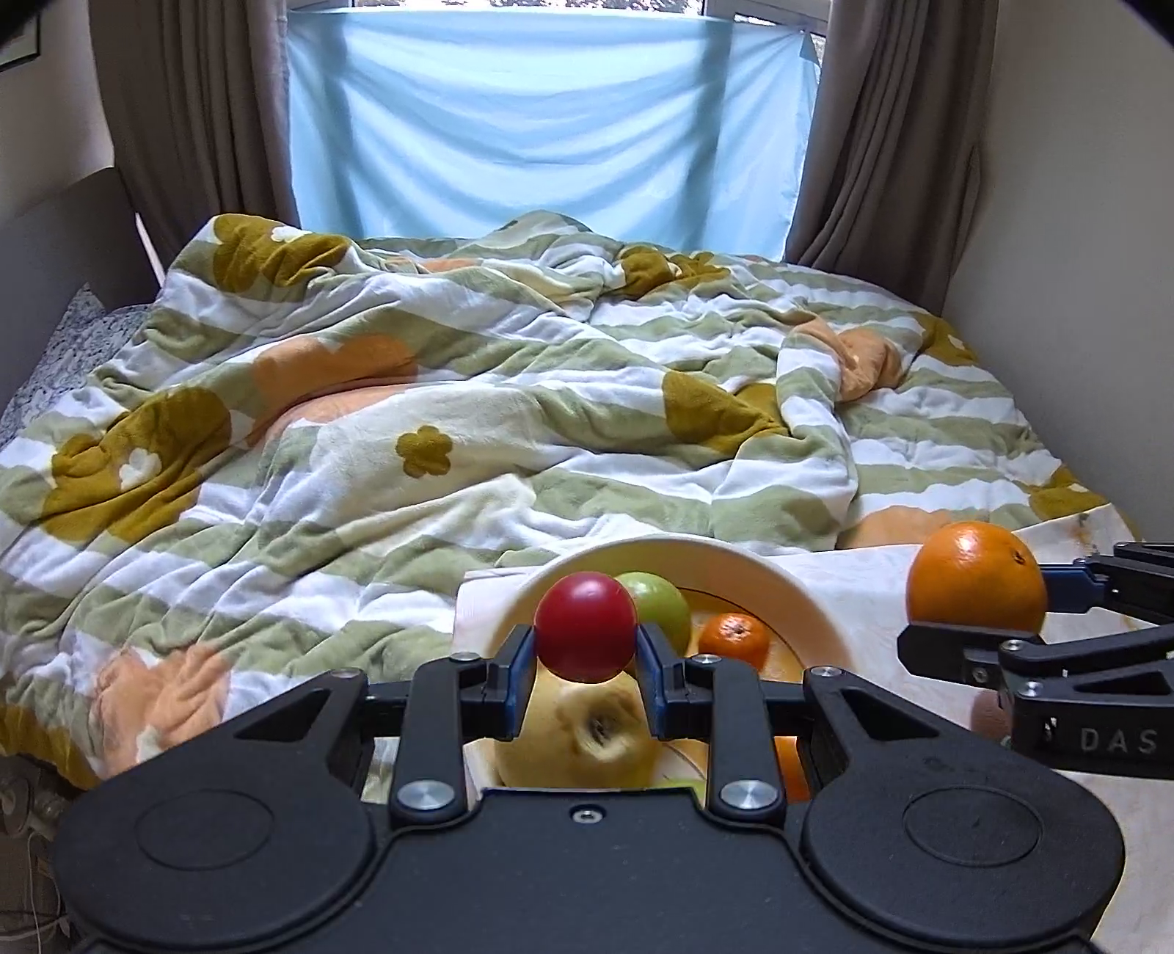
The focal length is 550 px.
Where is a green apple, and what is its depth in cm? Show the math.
Pixel: (657, 606)
Edges: (620, 574), (691, 632)
Span in pixels = √((691 − 620)² + (632 − 574)²) = 92 px
Real span ≈ 4.4 cm
Distance = focal length × real span / span in pixels = 550 × 4.4 / 92 = 26.3 cm
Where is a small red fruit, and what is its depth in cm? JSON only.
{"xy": [585, 624], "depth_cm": 13.5}
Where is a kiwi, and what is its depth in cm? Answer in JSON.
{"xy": [987, 716], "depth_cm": 22.9}
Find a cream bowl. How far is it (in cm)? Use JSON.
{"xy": [771, 580], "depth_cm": 28.2}
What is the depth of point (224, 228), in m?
0.677
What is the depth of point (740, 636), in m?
0.252
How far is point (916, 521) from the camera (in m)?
0.560
